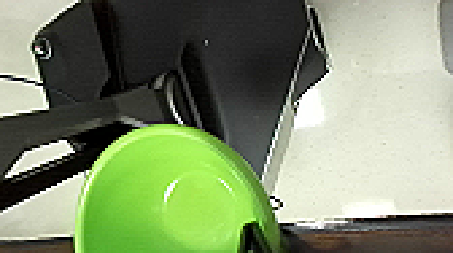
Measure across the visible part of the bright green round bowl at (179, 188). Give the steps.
Real size ≈ 11.3 cm
Edges: (82, 188), (262, 188)
Size in the image = 262 - 82 = 180 px
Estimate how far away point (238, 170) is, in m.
0.149
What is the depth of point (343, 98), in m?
0.676
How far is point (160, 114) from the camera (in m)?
0.371
